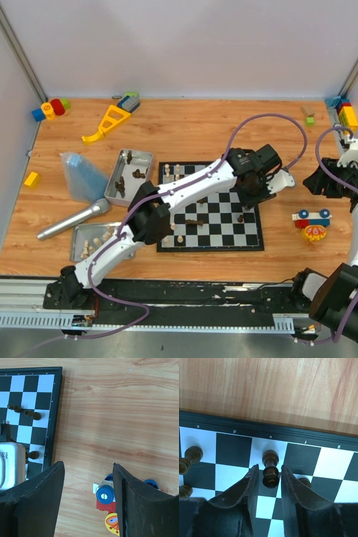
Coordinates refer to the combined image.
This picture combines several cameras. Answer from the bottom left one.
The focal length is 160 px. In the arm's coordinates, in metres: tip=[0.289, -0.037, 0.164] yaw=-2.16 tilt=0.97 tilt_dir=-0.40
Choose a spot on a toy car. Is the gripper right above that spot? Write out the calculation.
Toy car: at (105, 494)
Spot straight below the gripper: (113, 461)
Error right in the picture ≈ -0.003 m
Error up in the picture ≈ -0.045 m
Picture right, in the arm's axes = (cos(yaw), sin(yaw)) = (cos(-2.16), sin(-2.16)) = (-0.556, -0.831)
Picture up, in the arm's axes = (-sin(yaw), cos(yaw)) = (0.831, -0.556)
Move = error right × picture right + error up × picture up = -0.003 × (-0.556, -0.831) + (-0.045) × (0.831, -0.556) = (-0.036, 0.028) m
New position = tip + move = (0.289, -0.037) + (-0.036, 0.028) = (0.253, -0.009) m
Distance to move = √((-0.036)² + 0.028²) = 0.046 m
Lined up (within 0.02 m)? 0.046 ≥ 0.02, so no
